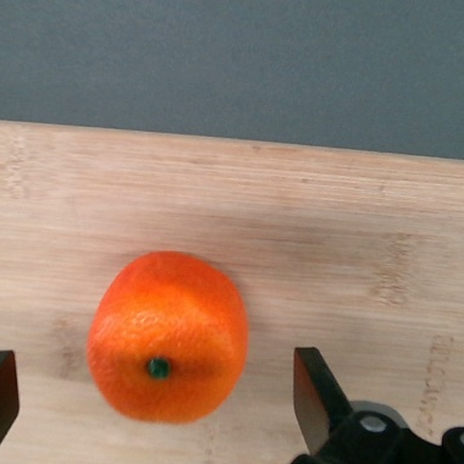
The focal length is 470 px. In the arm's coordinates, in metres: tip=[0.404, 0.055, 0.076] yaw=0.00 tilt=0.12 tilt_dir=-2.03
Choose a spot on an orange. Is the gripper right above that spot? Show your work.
Orange: pixel (167, 335)
Where the gripper would land: (161, 357)
Offset right in the image ≈ 0.002 m
Offset up in the image ≈ 0.009 m
Image right, in the arm's axes = (cos(yaw), sin(yaw)) = (cos(0.00), sin(0.00)) = (1.000, 0.000)
Image up, in the arm's axes = (-sin(yaw), cos(yaw)) = (0.000, 1.000)
Move = offset right · image right + offset up · image up = 0.002 · (1.000, 0.000) + 0.009 · (0.000, 1.000) = (0.002, 0.009) m
Goal = tip + move = (0.404, 0.055) + (0.002, 0.009) = (0.406, 0.064) m
Length of the move = √(0.002² + 0.009²) = 0.009 m
Lined up (within 0.02 m)? 0.009 < 0.02, so yes
